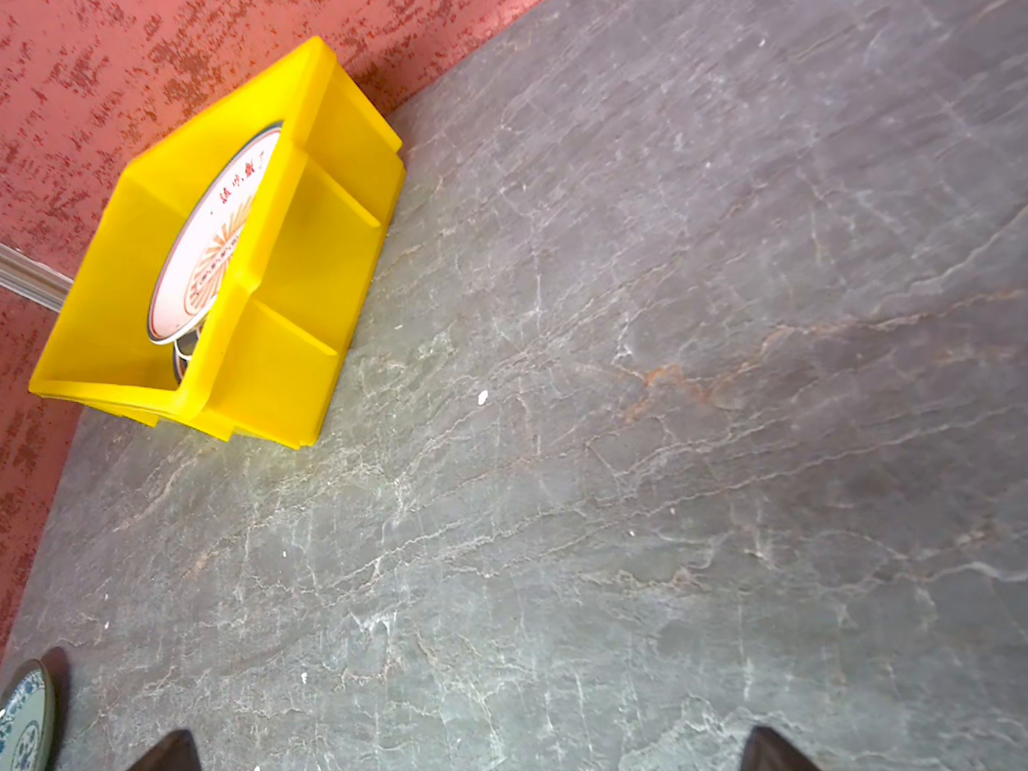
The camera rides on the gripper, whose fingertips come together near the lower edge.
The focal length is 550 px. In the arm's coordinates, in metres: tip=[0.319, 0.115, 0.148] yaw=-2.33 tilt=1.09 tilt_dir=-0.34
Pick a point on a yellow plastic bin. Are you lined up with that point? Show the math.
Yellow plastic bin: at (258, 380)
Going straight down, the gripper lands at: (698, 760)
Error right in the picture ≈ -0.204 m
Error up in the picture ≈ 0.194 m
Picture right, in the arm's axes = (cos(yaw), sin(yaw)) = (cos(-2.33), sin(-2.33)) = (-0.688, -0.725)
Picture up, in the arm's axes = (-sin(yaw), cos(yaw)) = (0.725, -0.688)
Move = error right × picture right + error up × picture up = -0.204 × (-0.688, -0.725) + 0.194 × (0.725, -0.688) = (0.281, 0.014) m
New position = tip + move = (0.319, 0.115) + (0.281, 0.014) = (0.600, 0.129) m
Distance to move = √(0.281² + 0.014²) = 0.281 m
Lined up (within 0.02 m)? 0.281 ≥ 0.02, so no
